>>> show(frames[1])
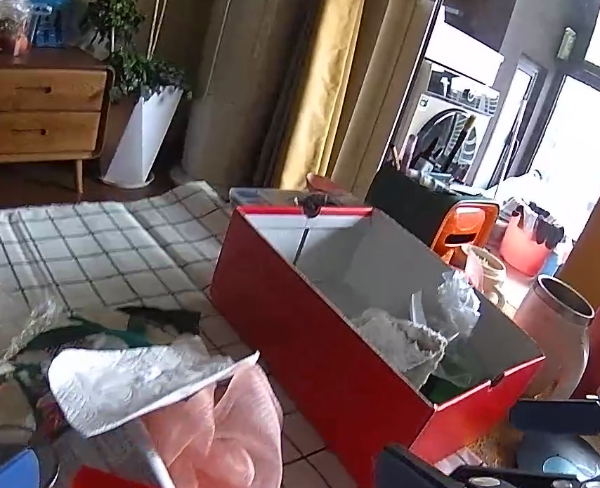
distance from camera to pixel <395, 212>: 77.1 centimetres
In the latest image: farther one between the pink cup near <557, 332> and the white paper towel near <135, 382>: The pink cup
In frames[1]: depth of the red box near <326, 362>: 42.5 centimetres
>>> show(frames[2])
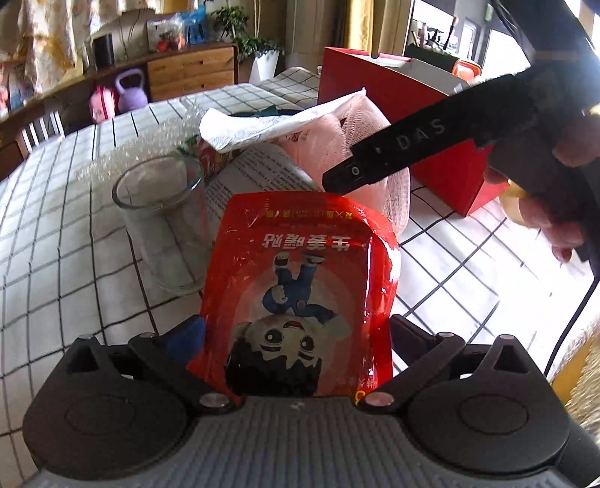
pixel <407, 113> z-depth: 26.5 centimetres
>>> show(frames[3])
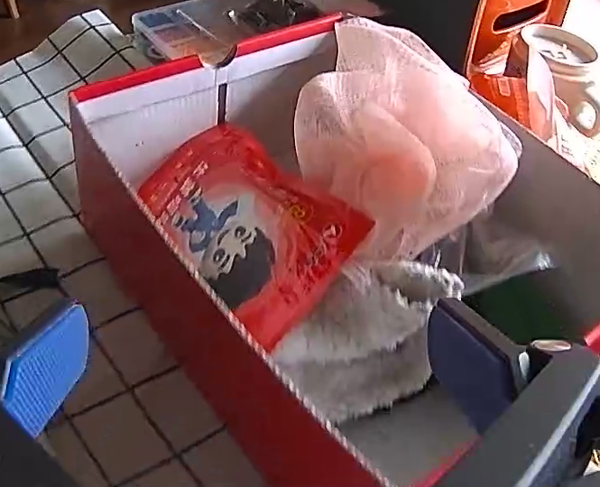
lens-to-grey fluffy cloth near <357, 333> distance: 32.9 centimetres
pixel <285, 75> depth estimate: 45.2 centimetres
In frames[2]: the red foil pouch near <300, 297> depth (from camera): 12.5 centimetres
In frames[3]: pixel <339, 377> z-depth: 33.6 centimetres
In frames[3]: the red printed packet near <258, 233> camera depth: 37.2 centimetres
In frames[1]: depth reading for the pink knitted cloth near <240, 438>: 30.7 centimetres
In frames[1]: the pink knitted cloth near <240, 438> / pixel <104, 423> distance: 8.5 centimetres
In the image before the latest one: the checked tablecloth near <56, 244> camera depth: 19.8 centimetres
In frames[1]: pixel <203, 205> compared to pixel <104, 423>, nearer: Pixel <104, 423>
